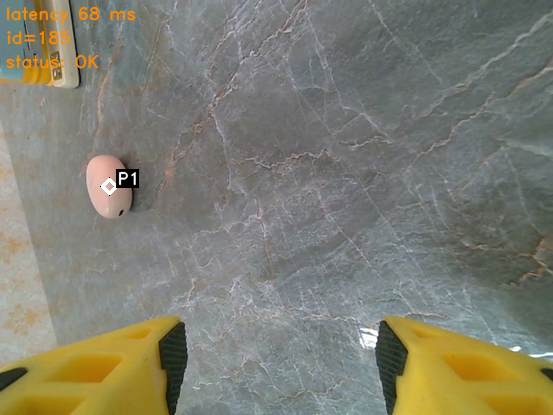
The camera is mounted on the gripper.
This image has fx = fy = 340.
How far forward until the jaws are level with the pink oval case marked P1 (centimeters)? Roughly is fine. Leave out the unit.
16
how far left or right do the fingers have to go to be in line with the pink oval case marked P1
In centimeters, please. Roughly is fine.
left 12
